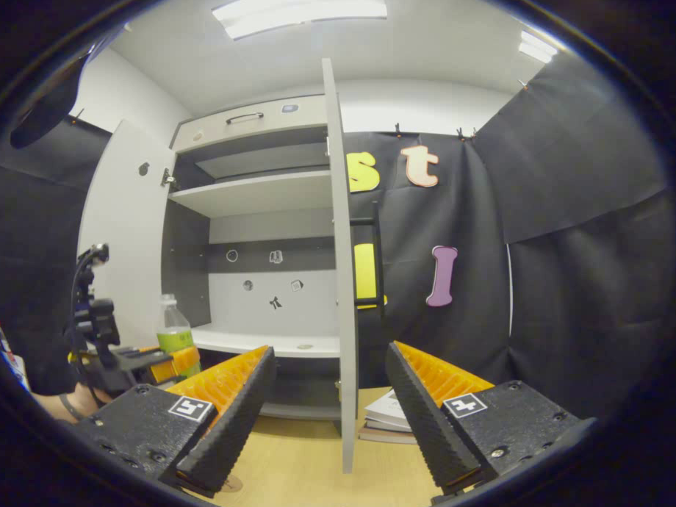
Which is further off, the surface at x=430, y=410 or the surface at x=261, y=129?
surface at x=261, y=129
Could you work out the distance between the surface at x=301, y=303 and the surface at x=228, y=369 (centimetres)? Digits only.
66.7
The surface at x=437, y=171 and the surface at x=289, y=92: which one is nearer to the camera?
surface at x=437, y=171
Calculate the distance from the surface at x=289, y=92 to the surface at x=261, y=129. (Unit: centimetres) Digits only.
167.8
Could you estimate how far the surface at x=197, y=173 is from the camera (centimetres)? Digits only.
66.0
In this picture, how far from the camera is the surface at x=301, y=303 (centimetres)? Digits only.
75.8
Give the depth of the surface at x=228, y=369 relative to the camera. (Unit: centimetres) Digits only.
10.4
